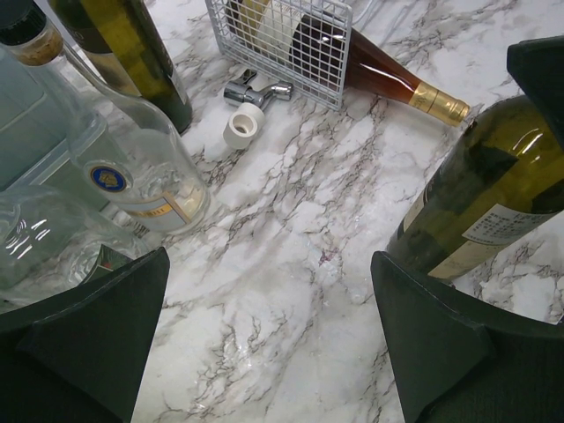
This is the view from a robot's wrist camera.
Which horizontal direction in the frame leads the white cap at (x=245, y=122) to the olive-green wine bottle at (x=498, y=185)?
Right
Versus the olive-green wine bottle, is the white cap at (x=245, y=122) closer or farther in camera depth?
Farther
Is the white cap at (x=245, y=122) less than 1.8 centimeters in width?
No
